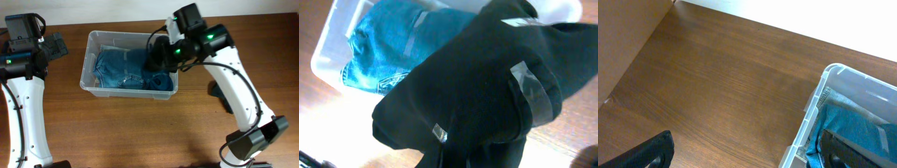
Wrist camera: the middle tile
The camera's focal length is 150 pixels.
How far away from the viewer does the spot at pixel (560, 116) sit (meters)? Roughly 0.304 meters from the viewpoint.
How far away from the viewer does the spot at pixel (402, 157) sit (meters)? Roughly 0.392 meters from the viewpoint.
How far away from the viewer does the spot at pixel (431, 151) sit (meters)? Roughly 0.068 meters from the viewpoint.
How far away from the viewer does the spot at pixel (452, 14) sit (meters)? Roughly 0.290 meters from the viewpoint.
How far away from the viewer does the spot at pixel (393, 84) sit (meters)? Roughly 0.290 meters from the viewpoint.
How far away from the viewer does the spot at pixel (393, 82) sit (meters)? Roughly 0.288 meters from the viewpoint.
